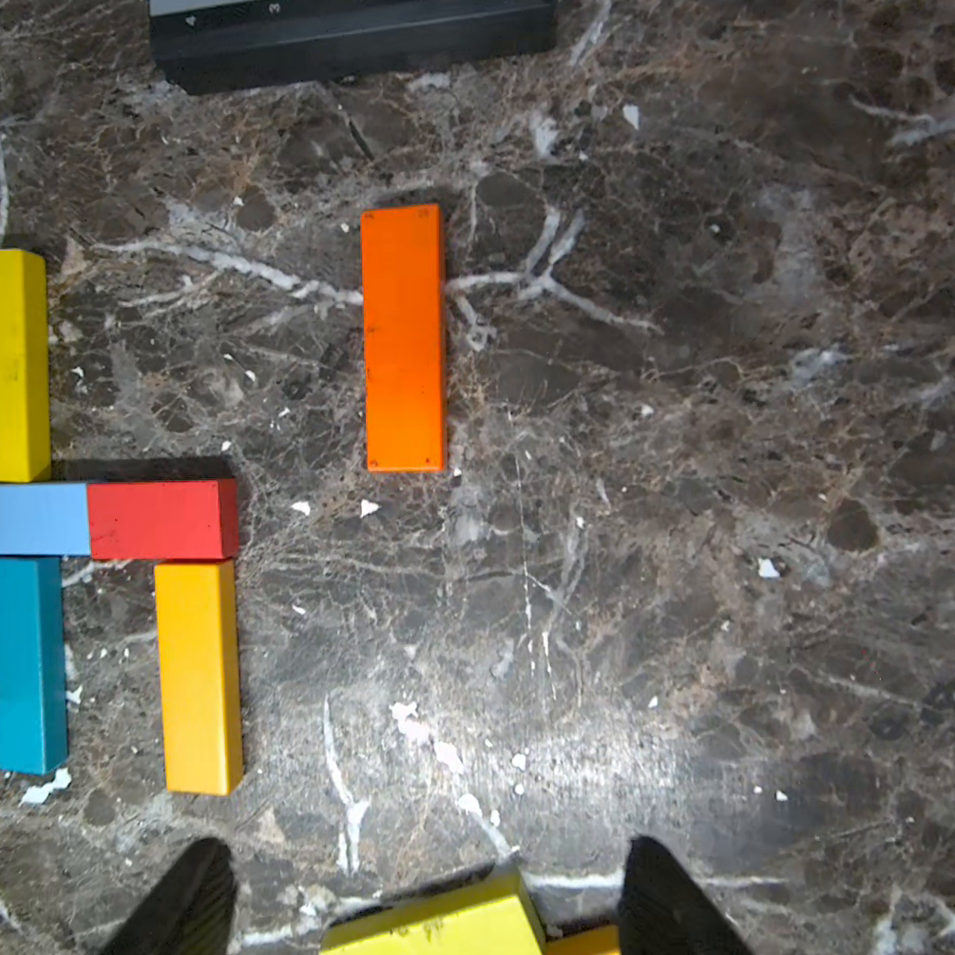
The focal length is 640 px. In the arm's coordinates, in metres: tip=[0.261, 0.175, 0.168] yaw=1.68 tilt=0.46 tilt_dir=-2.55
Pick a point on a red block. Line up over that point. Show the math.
Red block: pixel (164, 518)
Spot straight below the gripper: (513, 609)
Gap right in the image ≈ -0.139 m
Gap up in the image ≈ 0.030 m
Image right, in the arm's axes = (cos(yaw), sin(yaw)) = (cos(1.68), sin(1.68)) = (-0.109, 0.994)
Image up, in the arm's axes = (-sin(yaw), cos(yaw)) = (-0.994, -0.109)
Move = gap right * image right + gap up * image up = -0.139 * (-0.109, 0.994) + 0.030 * (-0.994, -0.109) = (-0.015, -0.141) m
Goal = tip + move = (0.261, 0.175) + (-0.015, -0.141) = (0.246, 0.034) m
Length of the move = sqrt((-0.015)^2 + (-0.141)^2) = 0.142 m
Already lined up (within 0.02 m)? 0.142 >= 0.02, so no
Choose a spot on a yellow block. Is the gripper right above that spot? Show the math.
Yellow block: pixel (3, 366)
Spot straight below the gripper: (513, 609)
Gap right in the image ≈ -0.213 m
Gap up in the image ≈ 0.089 m
Image right, in the arm's axes = (cos(yaw), sin(yaw)) = (cos(1.68), sin(1.68)) = (-0.109, 0.994)
Image up, in the arm's axes = (-sin(yaw), cos(yaw)) = (-0.994, -0.109)
Move = gap right * image right + gap up * image up = -0.213 * (-0.109, 0.994) + 0.089 * (-0.994, -0.109) = (-0.065, -0.221) m
Goal = tip + move = (0.261, 0.175) + (-0.065, -0.221) = (0.196, -0.046) m
Length of the move = sqrt((-0.065)^2 + (-0.221)^2) = 0.230 m
Lined up (within 0.02 m)? 0.230 >= 0.02, so no
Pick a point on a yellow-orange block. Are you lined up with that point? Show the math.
Yellow-orange block: pixel (198, 679)
Spot straight below the gripper: (513, 609)
Gap right in the image ≈ -0.126 m
Gap up in the image ≈ -0.031 m
Image right, in the arm's axes = (cos(yaw), sin(yaw)) = (cos(1.68), sin(1.68)) = (-0.109, 0.994)
Image up, in the arm's axes = (-sin(yaw), cos(yaw)) = (-0.994, -0.109)
Move = gap right * image right + gap up * image up = -0.126 * (-0.109, 0.994) + (-0.031) * (-0.994, -0.109) = (0.045, -0.122) m
Goal = tip + move = (0.261, 0.175) + (0.045, -0.122) = (0.306, 0.053) m
Length of the move = sqrt(0.045^2 + (-0.122)^2) = 0.130 m
Lined up (within 0.02 m)? 0.130 >= 0.02, so no
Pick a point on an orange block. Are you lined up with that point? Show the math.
Orange block: pixel (402, 337)
Spot straight below the gripper: (513, 609)
Gap right in the image ≈ -0.041 m
Gap up in the image ≈ 0.095 m
Image right, in the arm's axes = (cos(yaw), sin(yaw)) = (cos(1.68), sin(1.68)) = (-0.109, 0.994)
Image up, in the arm's axes = (-sin(yaw), cos(yaw)) = (-0.994, -0.109)
Move = gap right * image right + gap up * image up = -0.041 * (-0.109, 0.994) + 0.095 * (-0.994, -0.109) = (-0.090, -0.051) m
Goal = tip + move = (0.261, 0.175) + (-0.090, -0.051) = (0.171, 0.124) m
Length of the move = sqrt((-0.090)^2 + (-0.051)^2) = 0.103 m
Lined up (within 0.02 m)? 0.103 >= 0.02, so no
